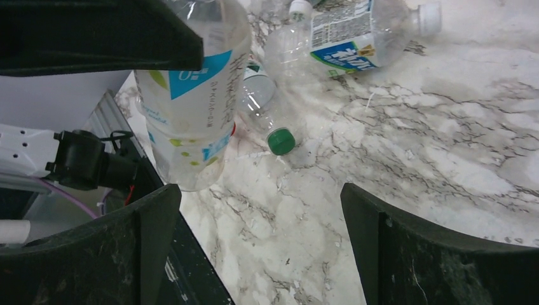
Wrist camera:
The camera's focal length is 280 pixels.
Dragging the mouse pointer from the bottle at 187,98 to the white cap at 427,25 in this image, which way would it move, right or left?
right

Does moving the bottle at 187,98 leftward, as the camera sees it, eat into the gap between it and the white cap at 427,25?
no

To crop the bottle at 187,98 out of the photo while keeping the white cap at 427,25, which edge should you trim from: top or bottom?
bottom

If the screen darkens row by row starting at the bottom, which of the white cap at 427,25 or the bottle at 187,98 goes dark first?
the bottle

